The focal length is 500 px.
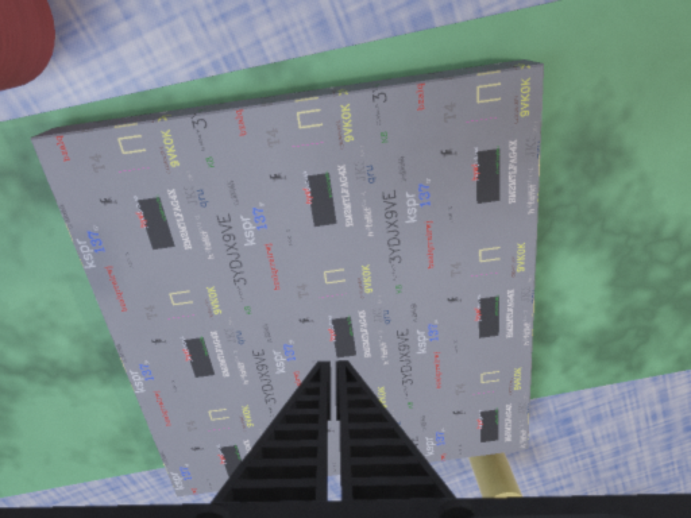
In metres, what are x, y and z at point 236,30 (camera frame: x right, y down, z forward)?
(-0.043, -0.090, 0.198)

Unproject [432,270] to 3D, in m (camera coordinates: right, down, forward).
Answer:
(0.039, 0.005, 0.224)

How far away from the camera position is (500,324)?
238 mm

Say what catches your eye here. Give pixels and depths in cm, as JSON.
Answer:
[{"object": "cylinder", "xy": [494, 475], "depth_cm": 27.8}, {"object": "box", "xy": [316, 258], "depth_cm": 21.8}]

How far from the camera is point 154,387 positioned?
0.801 ft

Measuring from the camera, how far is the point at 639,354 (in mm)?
277

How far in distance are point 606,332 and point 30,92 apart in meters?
0.30

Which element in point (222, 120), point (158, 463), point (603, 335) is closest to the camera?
point (222, 120)

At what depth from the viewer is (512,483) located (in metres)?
0.27

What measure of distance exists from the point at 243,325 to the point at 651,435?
0.846ft

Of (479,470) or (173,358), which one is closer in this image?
(173,358)

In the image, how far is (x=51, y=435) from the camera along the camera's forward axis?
11.06 inches

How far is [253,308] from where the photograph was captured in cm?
22.7

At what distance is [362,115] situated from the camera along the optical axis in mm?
192

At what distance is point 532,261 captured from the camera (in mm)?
224

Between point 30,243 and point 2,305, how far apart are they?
0.04 metres

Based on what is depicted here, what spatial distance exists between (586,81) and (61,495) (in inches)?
14.25
